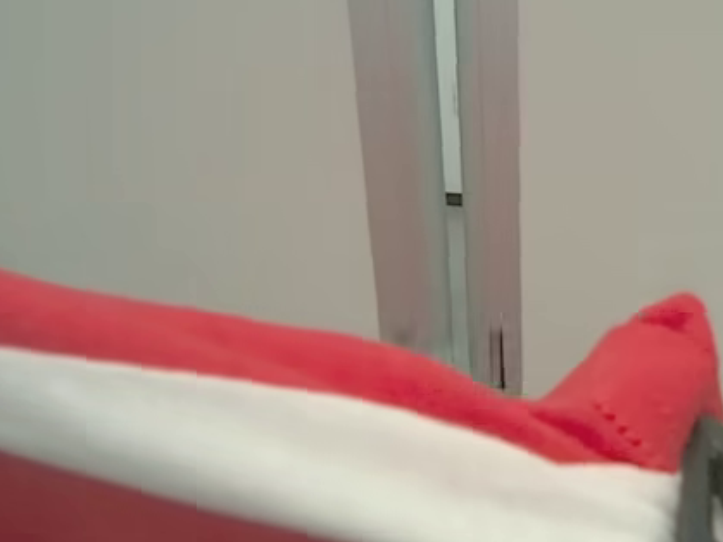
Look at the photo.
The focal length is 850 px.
Query: please estimate depth for the point at x=566, y=168
(Unit: centimeters) No need to be exact.
Result: About 40 centimeters.
Query: Quick one: the point at x=596, y=308 or the point at x=166, y=206, which is farther out from the camera?
Result: The point at x=166, y=206.
Query: How far is the point at x=94, y=104 away from the point at x=166, y=206, in centimeters? No need to be exact.
Result: About 6 centimeters.
Query: How much distance separates the camera from the point at x=689, y=95, in centimeters? No need to be exact.
Result: About 37 centimeters.
Query: What distance separates the point at x=94, y=104 from the camera, in centimeters? No need to be exact.
Result: About 47 centimeters.
